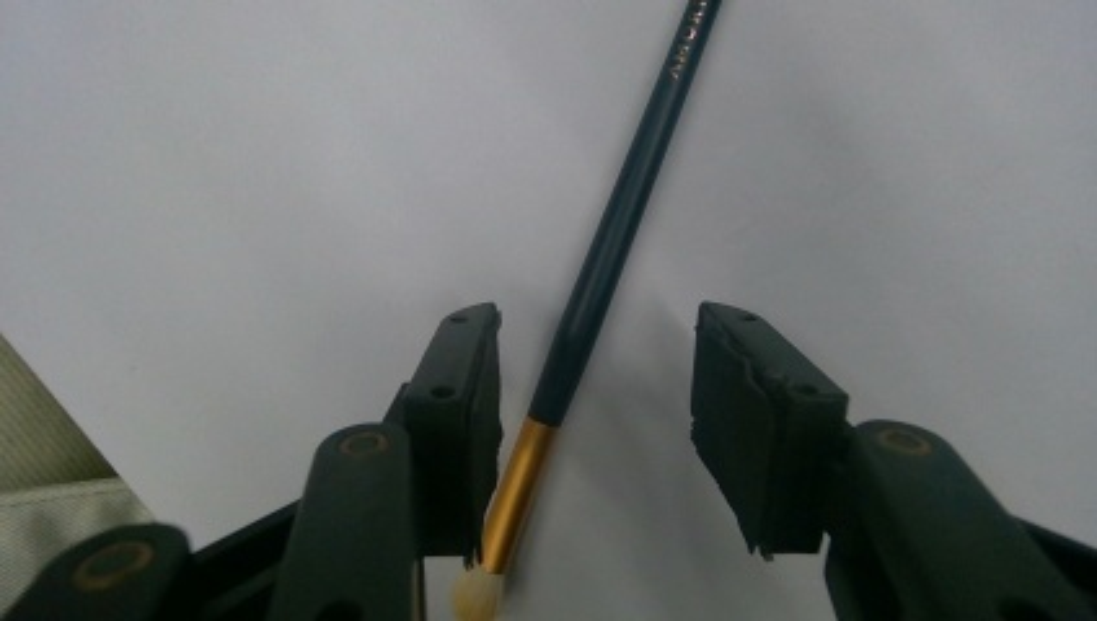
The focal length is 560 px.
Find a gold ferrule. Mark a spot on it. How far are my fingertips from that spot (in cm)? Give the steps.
Where the fingertips would meet: at (591, 353), depth ≈ 11.2 cm
Gold ferrule: at (516, 492), depth ≈ 11.9 cm
Ahead = object depth - fingertip depth = 11.9 - 11.2 = 0.7 cm
Right of the fingertips ≈ -1.5 cm
Down from the fingertips ≈ 3.0 cm
Straight-line distance = sqrt(ahead^2 + right^2 + down^2) = sqrt(0.7^2 + (-1.5)^2 + 3.0^2) = 3.4 cm
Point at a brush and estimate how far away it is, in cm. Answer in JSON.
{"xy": [477, 591], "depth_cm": 12.3}
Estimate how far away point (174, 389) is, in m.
0.126
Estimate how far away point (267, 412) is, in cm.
12.5
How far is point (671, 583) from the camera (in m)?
0.121
